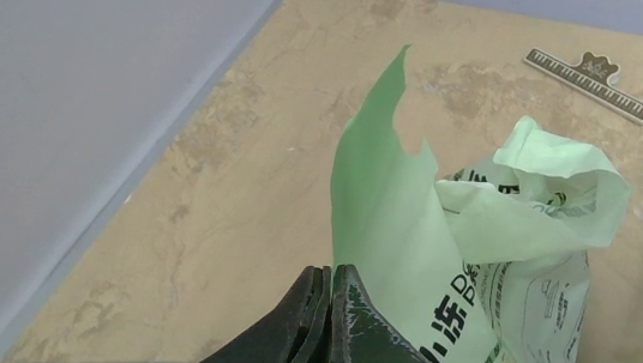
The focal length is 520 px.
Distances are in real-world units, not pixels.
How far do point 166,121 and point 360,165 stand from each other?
0.521 meters

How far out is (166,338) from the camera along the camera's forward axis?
471mm

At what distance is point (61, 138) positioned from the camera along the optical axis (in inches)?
20.84

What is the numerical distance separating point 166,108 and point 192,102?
0.033 meters

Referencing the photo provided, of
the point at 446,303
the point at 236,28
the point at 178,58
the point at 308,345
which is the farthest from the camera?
the point at 236,28

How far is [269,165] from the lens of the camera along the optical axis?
0.565 metres

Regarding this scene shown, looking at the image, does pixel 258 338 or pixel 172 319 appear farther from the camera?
pixel 172 319

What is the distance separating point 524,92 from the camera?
0.557 metres

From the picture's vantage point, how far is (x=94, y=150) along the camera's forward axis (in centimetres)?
56.5

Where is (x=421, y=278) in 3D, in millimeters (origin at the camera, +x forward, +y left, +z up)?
(164, -32, -31)

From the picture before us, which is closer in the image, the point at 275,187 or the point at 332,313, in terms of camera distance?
the point at 332,313

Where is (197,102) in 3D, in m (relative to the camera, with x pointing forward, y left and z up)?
(0.646, 0.151, 0.097)

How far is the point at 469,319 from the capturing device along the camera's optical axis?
0.566 ft

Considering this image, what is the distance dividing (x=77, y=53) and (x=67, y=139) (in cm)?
8.6

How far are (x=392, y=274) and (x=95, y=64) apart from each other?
0.481 meters

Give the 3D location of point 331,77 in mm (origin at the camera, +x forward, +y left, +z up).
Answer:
(628, -13, 126)

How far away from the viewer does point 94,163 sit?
22.39 inches

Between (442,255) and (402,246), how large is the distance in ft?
0.057

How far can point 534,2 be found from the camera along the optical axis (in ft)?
2.102

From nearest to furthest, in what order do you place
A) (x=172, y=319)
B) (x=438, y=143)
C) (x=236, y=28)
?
(x=172, y=319) < (x=438, y=143) < (x=236, y=28)

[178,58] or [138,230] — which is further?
[178,58]

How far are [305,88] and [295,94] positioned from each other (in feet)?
0.046

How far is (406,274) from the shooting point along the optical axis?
16.1cm
